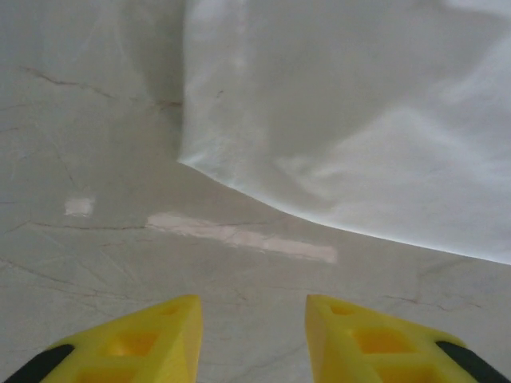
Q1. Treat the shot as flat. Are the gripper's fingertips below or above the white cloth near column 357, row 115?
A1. below

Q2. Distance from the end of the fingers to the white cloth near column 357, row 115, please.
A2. 3.3 inches

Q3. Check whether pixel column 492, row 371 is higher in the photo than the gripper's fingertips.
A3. no

